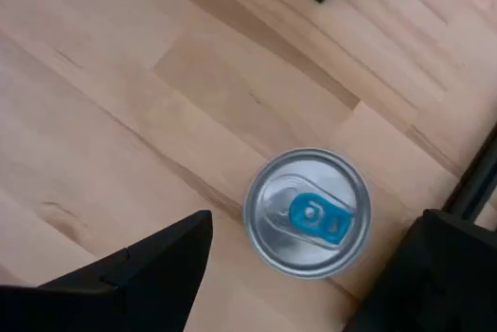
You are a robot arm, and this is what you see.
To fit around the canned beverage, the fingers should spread 0.106m.
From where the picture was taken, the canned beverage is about 0.256m away.
